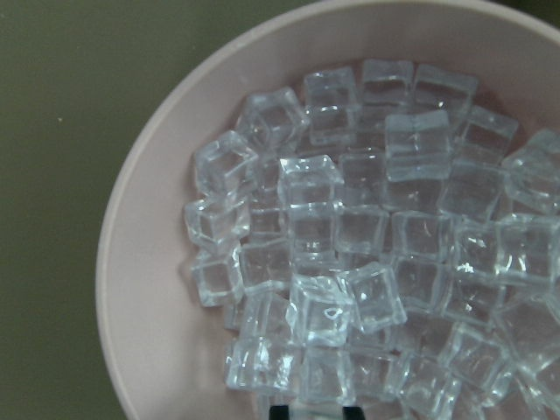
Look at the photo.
Depth-wise, pixel x=32, y=388 exceeds pixel x=458, y=37 by 121 millimeters.
Depth-wise, pixel x=112, y=75 exceeds pixel x=295, y=234 by 51 millimeters.
Depth-wise, pixel x=122, y=126 exceeds pixel x=518, y=24 by 117 millimeters.
The picture puts pixel x=33, y=229 at a depth of 247 millimeters.
